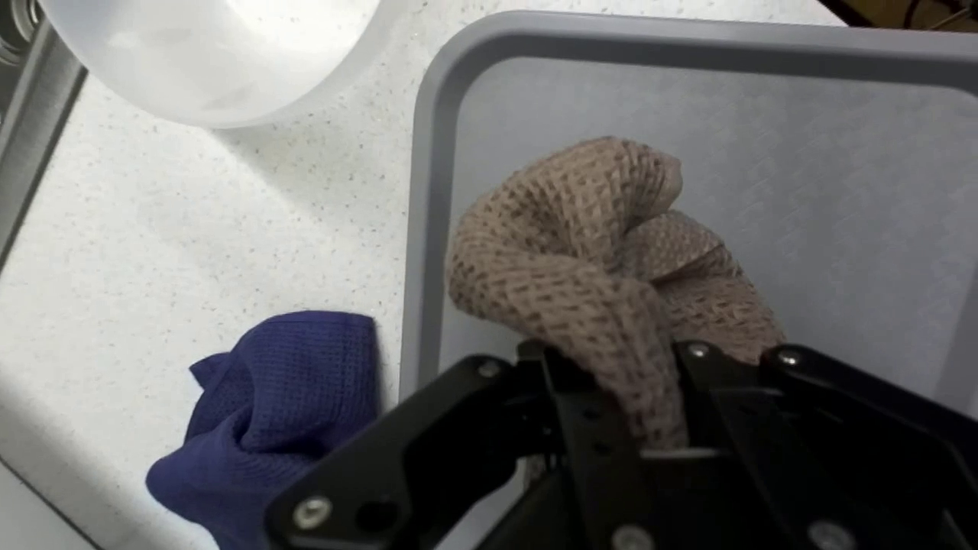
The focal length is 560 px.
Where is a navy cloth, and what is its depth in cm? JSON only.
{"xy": [286, 403], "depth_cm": 31.7}
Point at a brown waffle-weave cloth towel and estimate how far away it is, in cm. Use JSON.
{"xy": [582, 247], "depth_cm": 14.3}
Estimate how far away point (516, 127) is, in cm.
30.6
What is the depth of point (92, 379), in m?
0.431
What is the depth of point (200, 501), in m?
0.337
